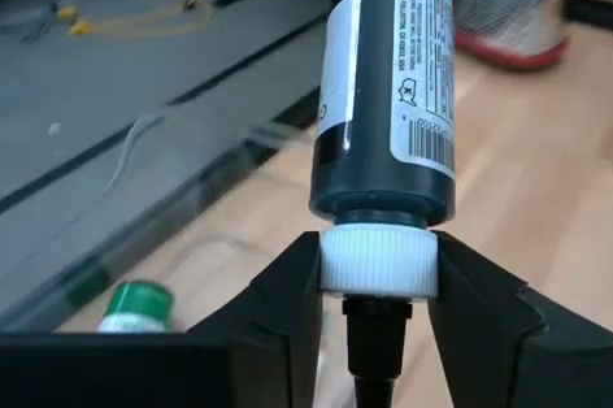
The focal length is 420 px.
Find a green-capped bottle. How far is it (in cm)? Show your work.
Position in the image: (129, 307)
Endpoints: (107, 306), (172, 306)
Apparent size = 172 - 107 = 65 px
True size ≈ 3.7 cm
Depth = focal length · true size / apparent size = 420 · 3.7 / 65 = 23.9 cm
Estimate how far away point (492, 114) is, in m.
0.443
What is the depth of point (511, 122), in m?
0.432
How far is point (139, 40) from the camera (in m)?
2.360
